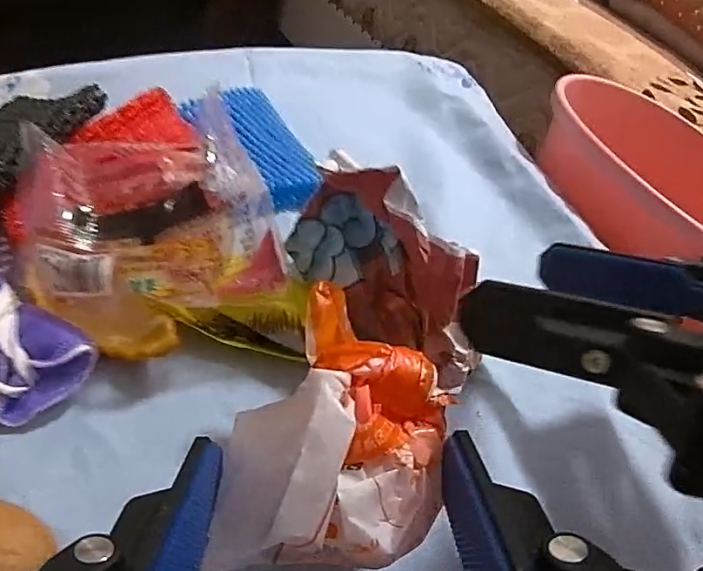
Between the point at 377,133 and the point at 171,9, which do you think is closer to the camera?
the point at 377,133

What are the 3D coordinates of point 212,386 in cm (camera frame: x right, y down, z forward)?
(-4.7, 3.4, 17.5)

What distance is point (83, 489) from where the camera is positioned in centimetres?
13.9

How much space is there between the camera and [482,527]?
0.08 meters

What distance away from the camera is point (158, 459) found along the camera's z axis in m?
0.15

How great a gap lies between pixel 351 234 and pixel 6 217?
0.448 feet

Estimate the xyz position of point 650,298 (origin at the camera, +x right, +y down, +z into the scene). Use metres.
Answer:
(0.098, 0.003, 0.156)

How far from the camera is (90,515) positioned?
134 mm

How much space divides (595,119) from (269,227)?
34.7 centimetres

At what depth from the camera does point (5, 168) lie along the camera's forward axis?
0.17 metres

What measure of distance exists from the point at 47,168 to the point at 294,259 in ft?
0.29

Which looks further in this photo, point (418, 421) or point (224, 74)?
point (224, 74)

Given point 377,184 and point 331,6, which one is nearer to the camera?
point 377,184

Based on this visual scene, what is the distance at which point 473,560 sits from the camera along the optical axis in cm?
8.7

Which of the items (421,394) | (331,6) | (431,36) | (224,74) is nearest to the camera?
(421,394)

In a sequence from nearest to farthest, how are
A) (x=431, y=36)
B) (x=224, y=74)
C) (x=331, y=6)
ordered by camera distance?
(x=224, y=74), (x=431, y=36), (x=331, y=6)

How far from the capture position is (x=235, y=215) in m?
0.16

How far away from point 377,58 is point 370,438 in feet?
0.98

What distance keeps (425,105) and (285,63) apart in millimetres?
93

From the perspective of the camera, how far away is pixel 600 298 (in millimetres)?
168

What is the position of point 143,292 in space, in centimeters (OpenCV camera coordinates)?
(-6.2, 0.2, 15.2)

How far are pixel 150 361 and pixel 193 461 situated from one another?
0.270ft

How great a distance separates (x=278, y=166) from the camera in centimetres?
24.4
